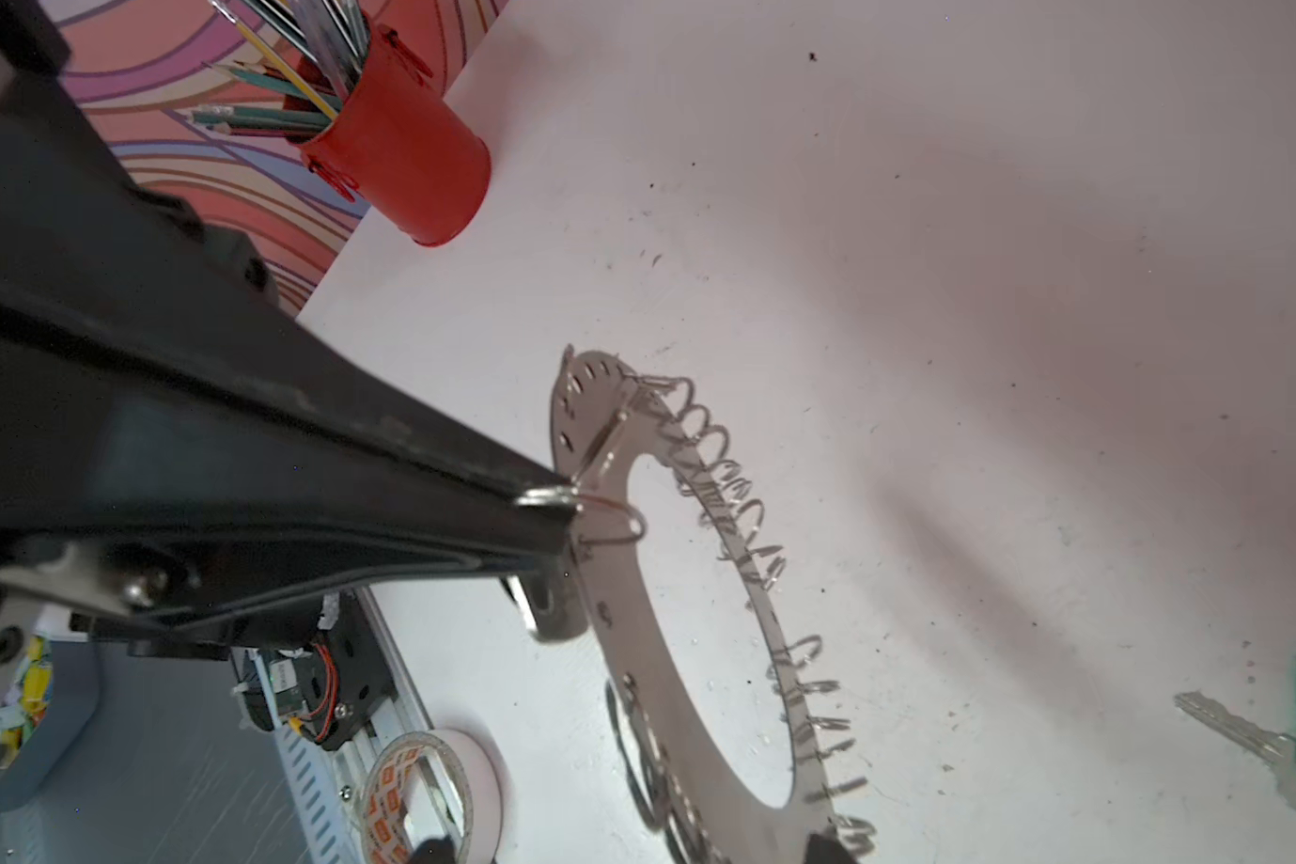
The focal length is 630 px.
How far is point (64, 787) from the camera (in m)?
0.60
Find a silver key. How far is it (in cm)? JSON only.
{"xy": [1277, 746], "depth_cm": 21.9}
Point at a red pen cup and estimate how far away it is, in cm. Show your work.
Position in the image: (394, 151)
Edges: (348, 99), (487, 187)
Size in pixels = √((487 − 348)² + (187 − 99)²) = 165 px
Physical size ≈ 10.9 cm
Depth = focal length × physical size / size in pixels = 630 × 10.9 / 165 = 41.6 cm
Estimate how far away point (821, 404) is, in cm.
32.6
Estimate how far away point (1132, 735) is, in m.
0.24
